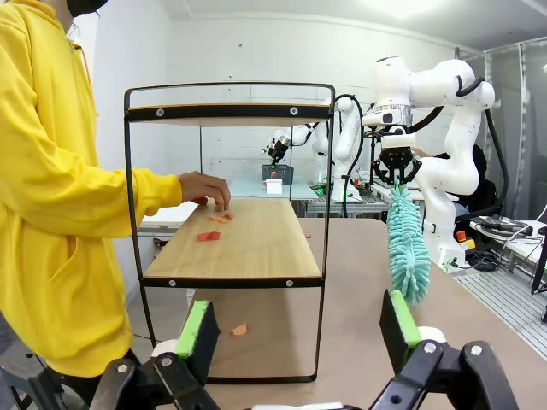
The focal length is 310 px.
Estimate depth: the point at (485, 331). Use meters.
roughly 0.445 meters
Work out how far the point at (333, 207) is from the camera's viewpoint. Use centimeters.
roughly 206.2 centimeters
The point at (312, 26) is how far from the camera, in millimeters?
roughly 3237 millimeters
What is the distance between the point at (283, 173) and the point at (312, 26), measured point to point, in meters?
roughly 2.333 meters
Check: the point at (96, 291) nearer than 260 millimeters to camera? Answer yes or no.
no
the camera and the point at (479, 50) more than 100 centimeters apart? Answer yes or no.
yes
